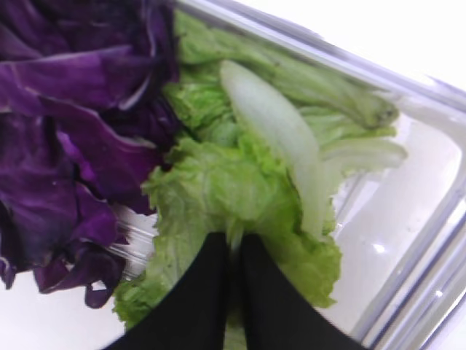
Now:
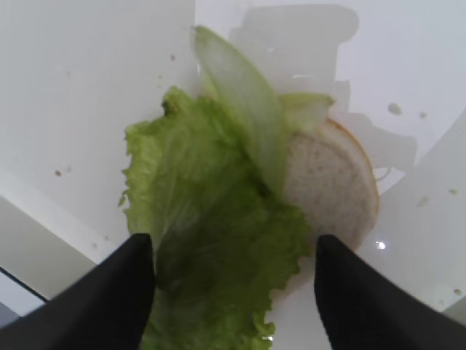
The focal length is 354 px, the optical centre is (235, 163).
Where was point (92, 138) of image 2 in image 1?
out of view
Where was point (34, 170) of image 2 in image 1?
out of view
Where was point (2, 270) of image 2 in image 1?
out of view
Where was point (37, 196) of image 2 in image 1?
out of view
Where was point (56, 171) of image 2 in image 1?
out of view
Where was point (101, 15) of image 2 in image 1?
out of view
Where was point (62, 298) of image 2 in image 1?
on the gripper
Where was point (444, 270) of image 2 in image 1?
out of view
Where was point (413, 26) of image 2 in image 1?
out of view
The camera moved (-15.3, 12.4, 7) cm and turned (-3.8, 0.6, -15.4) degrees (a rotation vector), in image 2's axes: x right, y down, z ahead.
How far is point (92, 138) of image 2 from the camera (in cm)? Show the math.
Same point in image 1: out of view, so can't triangulate
Estimated depth ≈ 15.3 cm
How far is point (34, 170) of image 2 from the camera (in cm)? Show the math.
Same point in image 1: out of view, so can't triangulate
Estimated depth ≈ 16.4 cm
